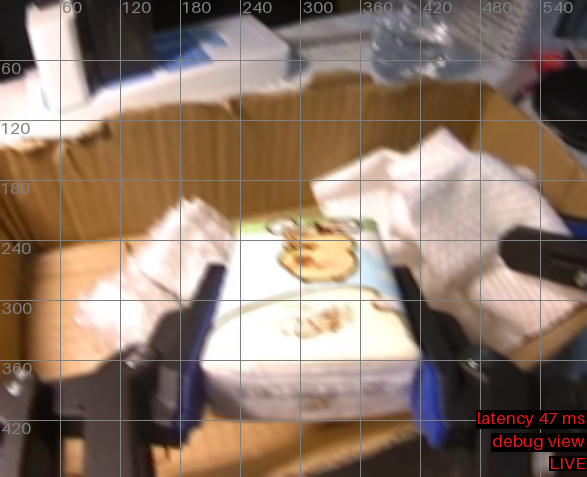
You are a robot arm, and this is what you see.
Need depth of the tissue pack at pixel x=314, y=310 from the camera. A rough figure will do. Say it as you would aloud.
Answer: nine centimetres
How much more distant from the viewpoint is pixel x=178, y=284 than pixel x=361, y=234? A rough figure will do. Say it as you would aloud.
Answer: three centimetres
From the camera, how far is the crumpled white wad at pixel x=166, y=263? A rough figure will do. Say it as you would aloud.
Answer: fifteen centimetres
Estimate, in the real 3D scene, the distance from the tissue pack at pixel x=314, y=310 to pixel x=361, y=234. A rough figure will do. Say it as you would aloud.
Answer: three centimetres
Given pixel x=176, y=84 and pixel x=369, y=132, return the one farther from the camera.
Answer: pixel x=176, y=84
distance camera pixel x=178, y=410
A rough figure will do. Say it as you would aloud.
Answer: seven centimetres
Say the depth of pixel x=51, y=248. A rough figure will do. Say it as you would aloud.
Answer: eighteen centimetres
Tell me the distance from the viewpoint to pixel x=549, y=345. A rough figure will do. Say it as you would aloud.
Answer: eleven centimetres
